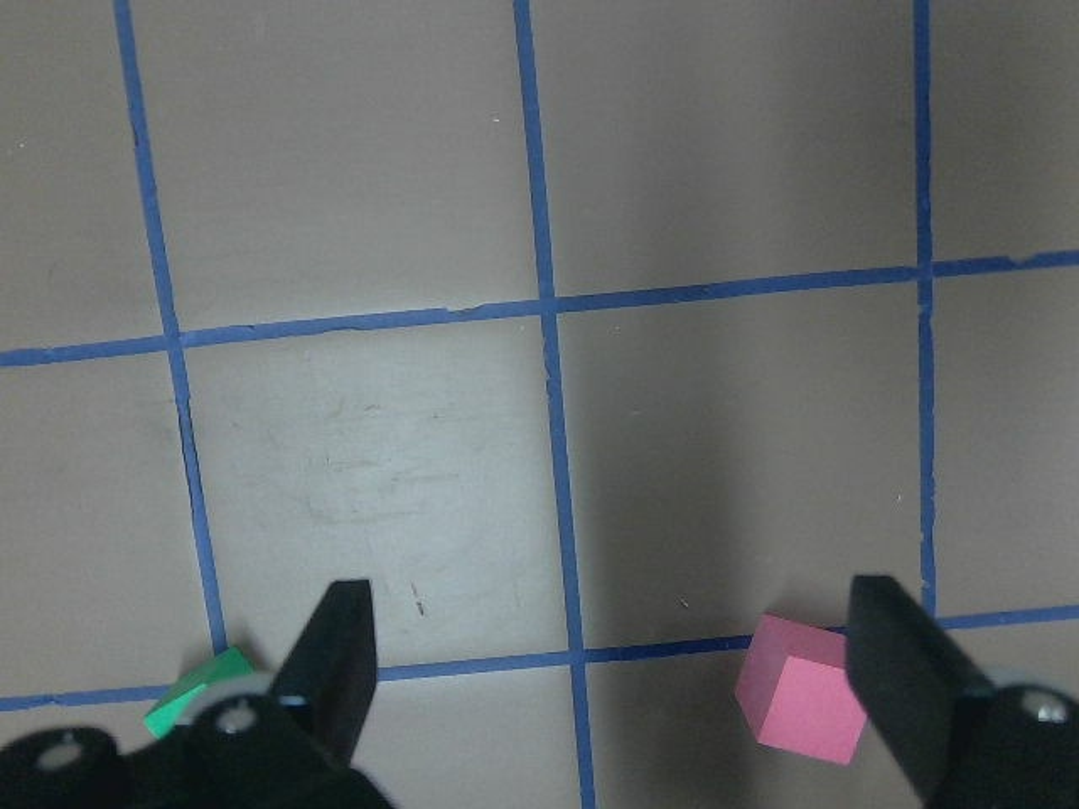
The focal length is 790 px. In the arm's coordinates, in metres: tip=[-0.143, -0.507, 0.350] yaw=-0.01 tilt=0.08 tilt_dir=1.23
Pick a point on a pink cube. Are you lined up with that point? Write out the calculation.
Pink cube: at (799, 703)
Where the gripper would land: (569, 390)
Error right in the image: about 0.138 m
Error up in the image: about -0.191 m
Image right, in the arm's axes = (cos(yaw), sin(yaw)) = (cos(-0.01), sin(-0.01)) = (1.000, -0.010)
Image up, in the arm's axes = (-sin(yaw), cos(yaw)) = (0.010, 1.000)
Move = error right * image right + error up * image up = 0.138 * (1.000, -0.010) + (-0.191) * (0.010, 1.000) = (0.136, -0.192) m
New position = tip + move = (-0.143, -0.507) + (0.136, -0.192) = (-0.007, -0.699) m
Distance to move = sqrt(0.136^2 + (-0.192)^2) = 0.235 m
Lined up (within 0.02 m)? 0.235 >= 0.02, so no
